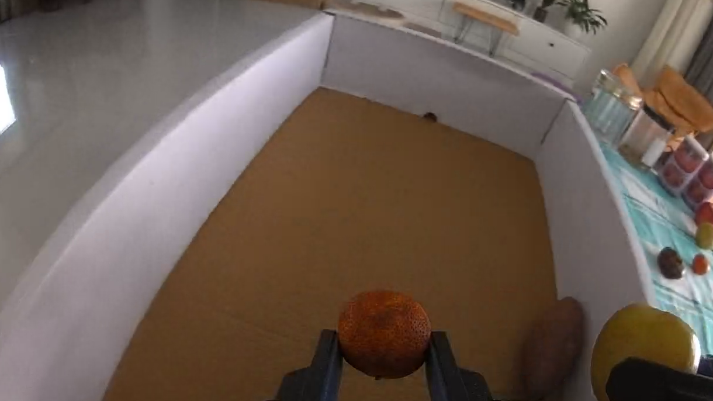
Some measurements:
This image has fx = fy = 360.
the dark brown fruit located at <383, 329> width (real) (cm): 2.8
